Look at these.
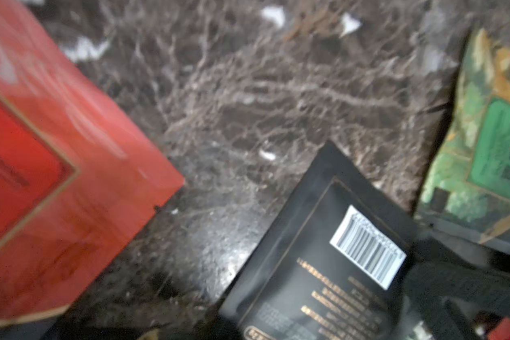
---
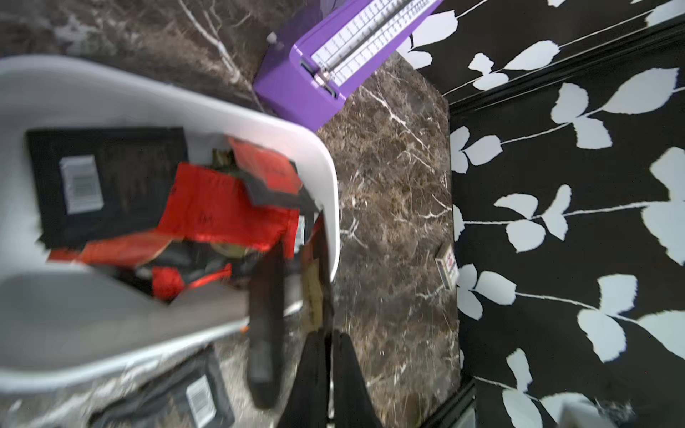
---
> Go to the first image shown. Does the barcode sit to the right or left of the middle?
Right
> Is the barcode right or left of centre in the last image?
Left
